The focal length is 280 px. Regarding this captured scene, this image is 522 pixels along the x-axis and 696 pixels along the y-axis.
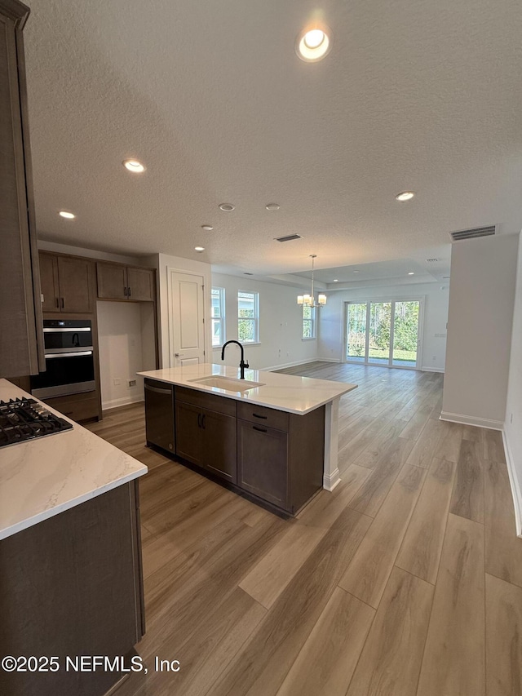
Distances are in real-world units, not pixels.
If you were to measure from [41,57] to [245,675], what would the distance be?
2.74 m

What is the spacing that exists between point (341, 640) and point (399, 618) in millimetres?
329

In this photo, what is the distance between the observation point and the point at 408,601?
4.73 ft

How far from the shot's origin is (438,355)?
778 centimetres

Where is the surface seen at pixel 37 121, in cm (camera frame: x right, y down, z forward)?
(-125, -127, 154)

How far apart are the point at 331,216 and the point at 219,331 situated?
13.2ft

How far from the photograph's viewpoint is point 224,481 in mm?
2453

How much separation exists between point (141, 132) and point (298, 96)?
94 centimetres

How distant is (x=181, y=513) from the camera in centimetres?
210

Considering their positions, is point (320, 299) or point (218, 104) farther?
point (320, 299)

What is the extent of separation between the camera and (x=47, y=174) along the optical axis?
6.89ft

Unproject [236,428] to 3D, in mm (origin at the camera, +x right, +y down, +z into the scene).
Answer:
(-196, 656, 2248)

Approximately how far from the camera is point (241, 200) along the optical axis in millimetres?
2543

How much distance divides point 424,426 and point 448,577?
2578 mm

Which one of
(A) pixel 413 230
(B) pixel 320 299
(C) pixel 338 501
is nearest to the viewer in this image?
(C) pixel 338 501

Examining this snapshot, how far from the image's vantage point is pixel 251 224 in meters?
3.17

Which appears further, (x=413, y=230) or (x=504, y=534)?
(x=413, y=230)

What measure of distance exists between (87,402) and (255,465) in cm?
295

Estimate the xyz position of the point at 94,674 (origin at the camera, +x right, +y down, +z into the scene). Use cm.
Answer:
(-62, 121, 103)

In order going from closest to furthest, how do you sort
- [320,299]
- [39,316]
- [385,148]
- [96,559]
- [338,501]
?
[39,316] → [96,559] → [385,148] → [338,501] → [320,299]

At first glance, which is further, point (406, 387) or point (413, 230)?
point (406, 387)

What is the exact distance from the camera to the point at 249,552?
1.74 m

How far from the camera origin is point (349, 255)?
464cm
